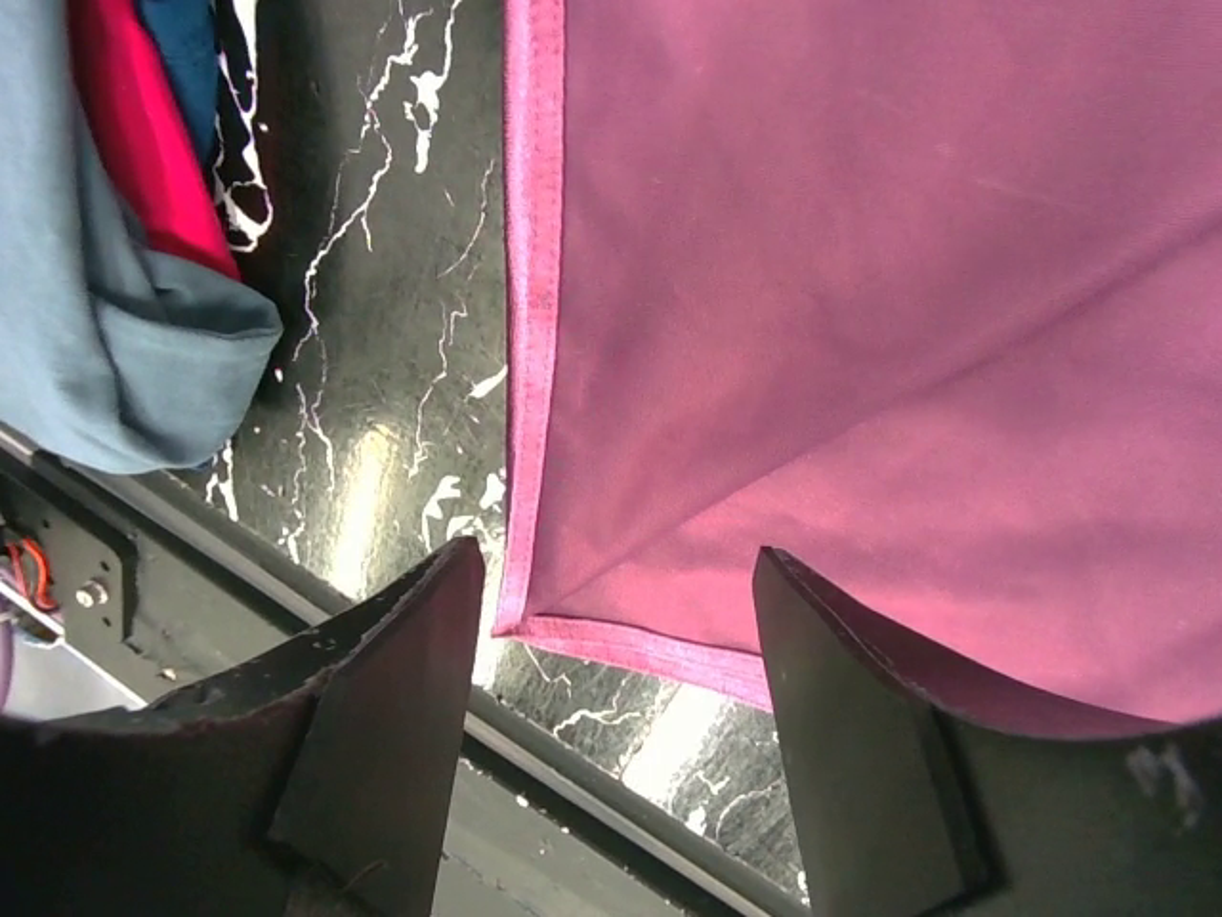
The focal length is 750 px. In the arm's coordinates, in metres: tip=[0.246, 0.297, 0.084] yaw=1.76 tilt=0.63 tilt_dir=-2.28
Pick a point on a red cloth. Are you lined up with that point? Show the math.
Red cloth: at (134, 115)
Spot straight below the gripper: (718, 447)
Offset right in the image ≈ -0.172 m
Offset up in the image ≈ 0.089 m
Image right, in the arm's axes = (cos(yaw), sin(yaw)) = (cos(1.76), sin(1.76)) = (-0.188, 0.982)
Image up, in the arm's axes = (-sin(yaw), cos(yaw)) = (-0.982, -0.188)
Move = offset right · image right + offset up · image up = -0.172 · (-0.188, 0.982) + 0.089 · (-0.982, -0.188) = (-0.055, -0.186) m
Target = tip + move = (0.246, 0.297) + (-0.055, -0.186) = (0.191, 0.111) m
Length of the move = √((-0.055)² + (-0.186)²) = 0.194 m
Lined up (within 0.02 m)? 0.194 ≥ 0.02, so no
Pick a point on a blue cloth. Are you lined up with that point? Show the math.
Blue cloth: at (180, 27)
Spot straight below the gripper: (718, 447)
Offset right in the image ≈ -0.160 m
Offset up in the image ≈ 0.112 m
Image right, in the arm's axes = (cos(yaw), sin(yaw)) = (cos(1.76), sin(1.76)) = (-0.188, 0.982)
Image up, in the arm's axes = (-sin(yaw), cos(yaw)) = (-0.982, -0.188)
Move = offset right · image right + offset up · image up = -0.160 · (-0.188, 0.982) + 0.112 · (-0.982, -0.188) = (-0.080, -0.178) m
Target = tip + move = (0.246, 0.297) + (-0.080, -0.178) = (0.166, 0.119) m
Length of the move = √((-0.080)² + (-0.178)²) = 0.195 m
Lined up (within 0.02 m)? 0.195 ≥ 0.02, so no
